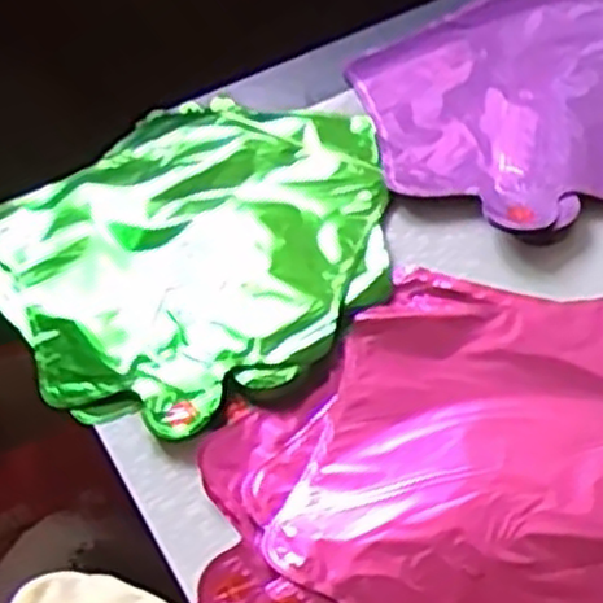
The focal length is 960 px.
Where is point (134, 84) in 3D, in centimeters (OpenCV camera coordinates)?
(-16.2, -21.0, 100.1)

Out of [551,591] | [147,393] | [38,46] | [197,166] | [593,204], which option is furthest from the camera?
[38,46]

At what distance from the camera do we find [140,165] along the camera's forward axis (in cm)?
66.6

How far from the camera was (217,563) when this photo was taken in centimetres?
45.3

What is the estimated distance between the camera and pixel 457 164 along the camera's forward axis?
0.620 m

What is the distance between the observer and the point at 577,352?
50.1cm

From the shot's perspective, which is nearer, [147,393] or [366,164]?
[147,393]

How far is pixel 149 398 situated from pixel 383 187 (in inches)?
8.01

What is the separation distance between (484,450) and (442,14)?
417 mm

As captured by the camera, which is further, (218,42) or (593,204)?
(218,42)

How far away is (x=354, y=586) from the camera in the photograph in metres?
0.425

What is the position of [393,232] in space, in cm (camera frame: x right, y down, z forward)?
(5.7, -4.1, 59.5)

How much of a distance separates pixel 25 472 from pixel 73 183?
16.58 inches

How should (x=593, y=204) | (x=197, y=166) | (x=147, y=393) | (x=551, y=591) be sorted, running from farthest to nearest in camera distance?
(x=197, y=166), (x=593, y=204), (x=147, y=393), (x=551, y=591)

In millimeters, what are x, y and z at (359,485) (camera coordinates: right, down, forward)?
(29, 91, 467)

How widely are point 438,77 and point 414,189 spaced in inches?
4.75

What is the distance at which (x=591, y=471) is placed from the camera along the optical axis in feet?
1.474

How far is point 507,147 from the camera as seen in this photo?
621 mm

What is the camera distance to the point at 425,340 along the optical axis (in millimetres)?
523

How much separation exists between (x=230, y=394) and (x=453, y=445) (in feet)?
0.399

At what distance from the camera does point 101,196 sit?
2.123ft

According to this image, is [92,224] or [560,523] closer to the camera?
[560,523]

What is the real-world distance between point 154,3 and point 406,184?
1.281 feet
